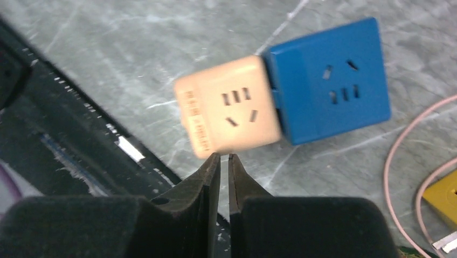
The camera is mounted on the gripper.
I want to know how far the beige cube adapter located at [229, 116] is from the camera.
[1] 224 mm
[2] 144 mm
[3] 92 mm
2

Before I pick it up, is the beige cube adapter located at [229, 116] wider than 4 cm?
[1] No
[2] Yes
2

